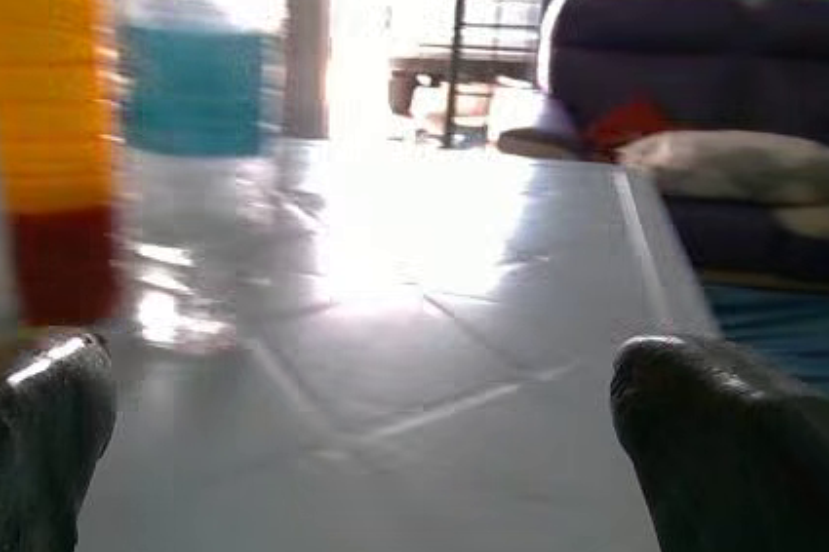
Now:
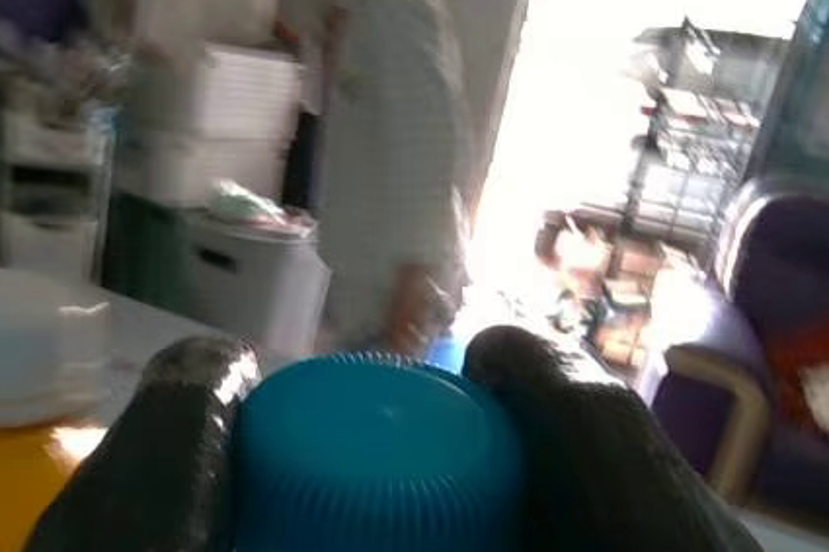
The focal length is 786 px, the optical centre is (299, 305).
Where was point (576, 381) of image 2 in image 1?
on the gripper
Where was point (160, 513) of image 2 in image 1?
on the gripper
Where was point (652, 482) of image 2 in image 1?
on the gripper
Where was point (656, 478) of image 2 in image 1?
on the gripper
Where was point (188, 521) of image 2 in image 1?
on the gripper
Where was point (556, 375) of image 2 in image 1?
on the gripper
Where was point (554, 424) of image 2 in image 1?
on the gripper
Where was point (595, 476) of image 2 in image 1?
on the gripper
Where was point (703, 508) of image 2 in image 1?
on the gripper
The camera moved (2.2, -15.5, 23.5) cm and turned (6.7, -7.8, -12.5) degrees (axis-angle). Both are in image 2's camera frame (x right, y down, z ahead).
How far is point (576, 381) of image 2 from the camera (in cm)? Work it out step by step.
In image 1: it moves with the camera, so can't triangulate
Estimated depth: about 7.6 cm
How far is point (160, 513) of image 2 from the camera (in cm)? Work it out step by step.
In image 1: it moves with the camera, so can't triangulate
Estimated depth: about 6.2 cm
